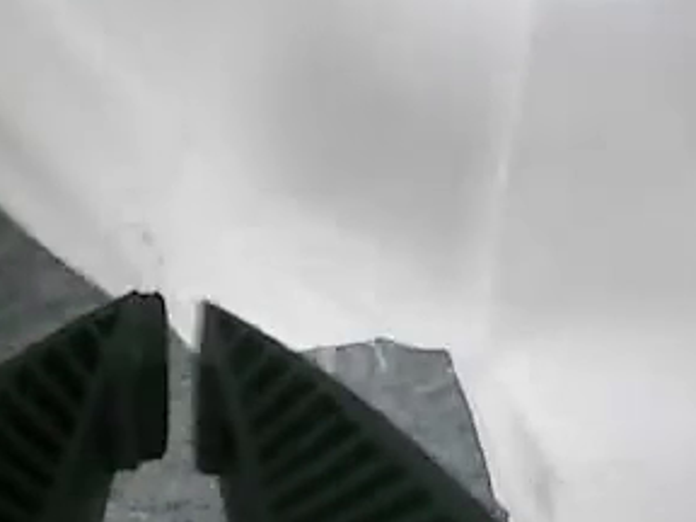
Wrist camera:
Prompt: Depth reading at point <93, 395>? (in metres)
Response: 0.112 m

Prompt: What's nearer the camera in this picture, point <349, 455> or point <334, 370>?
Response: point <349, 455>

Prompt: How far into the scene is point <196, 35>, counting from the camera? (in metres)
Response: 0.139 m

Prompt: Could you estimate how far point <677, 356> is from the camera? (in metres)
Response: 0.181 m

